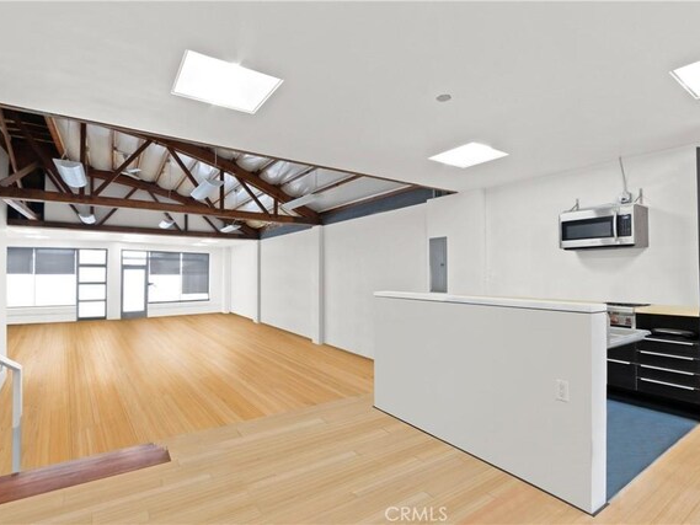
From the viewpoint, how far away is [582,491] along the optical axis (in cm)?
203

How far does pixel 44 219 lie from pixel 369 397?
31.2ft

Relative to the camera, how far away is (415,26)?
1.71 metres

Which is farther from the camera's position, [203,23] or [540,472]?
[540,472]

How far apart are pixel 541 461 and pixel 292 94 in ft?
9.39

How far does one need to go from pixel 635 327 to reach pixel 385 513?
2.89m

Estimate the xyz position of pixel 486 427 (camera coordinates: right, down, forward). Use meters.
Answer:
(0.99, 1.19, 2.57)

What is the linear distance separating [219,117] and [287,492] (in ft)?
8.79

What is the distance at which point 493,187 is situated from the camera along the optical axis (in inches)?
189

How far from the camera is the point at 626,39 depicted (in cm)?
179

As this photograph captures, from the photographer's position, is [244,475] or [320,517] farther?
[244,475]

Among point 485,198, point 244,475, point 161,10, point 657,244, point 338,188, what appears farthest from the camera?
point 338,188

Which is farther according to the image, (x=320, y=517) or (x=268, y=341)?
(x=268, y=341)

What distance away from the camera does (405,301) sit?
3.36m

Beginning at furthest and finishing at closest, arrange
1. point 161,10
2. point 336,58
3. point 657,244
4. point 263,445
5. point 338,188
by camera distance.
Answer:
point 338,188, point 657,244, point 263,445, point 336,58, point 161,10

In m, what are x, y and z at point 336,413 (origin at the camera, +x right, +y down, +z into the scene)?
(-0.13, 1.50, 3.55)

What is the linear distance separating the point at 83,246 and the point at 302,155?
10925 mm

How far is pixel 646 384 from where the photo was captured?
3.42 m

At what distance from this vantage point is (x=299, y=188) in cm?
708

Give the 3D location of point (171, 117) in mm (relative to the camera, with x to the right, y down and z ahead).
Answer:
(-1359, -1109, 2761)

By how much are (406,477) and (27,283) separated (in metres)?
13.0

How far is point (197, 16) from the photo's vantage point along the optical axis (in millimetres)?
1646

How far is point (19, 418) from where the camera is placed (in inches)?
95.3
